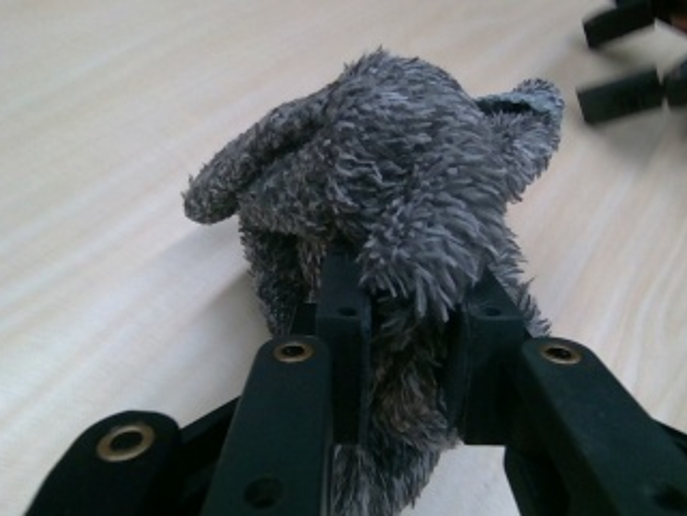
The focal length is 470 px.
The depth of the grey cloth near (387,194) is 3.8 inches.
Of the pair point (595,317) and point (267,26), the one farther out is point (267,26).
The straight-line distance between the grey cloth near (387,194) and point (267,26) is 9.1 inches.
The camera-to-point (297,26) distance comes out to 11.3 inches.
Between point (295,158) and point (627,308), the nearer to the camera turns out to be point (295,158).
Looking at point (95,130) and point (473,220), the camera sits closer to point (473,220).
